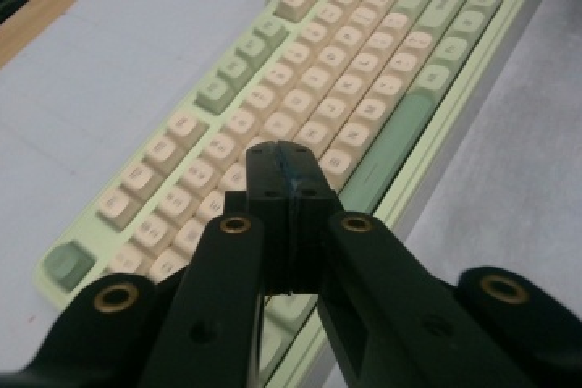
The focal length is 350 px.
1. Would a rightward swipe starting at the long green space bar, as seen by the camera, head toward the single green corner key at (67, 262)? Answer in JSON.
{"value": "no"}
2. Does nudging the single green corner key at (67, 262) on its right side, as the camera sees it, move it closer or farther, relative to the long green space bar? Answer in JSON.
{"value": "farther"}
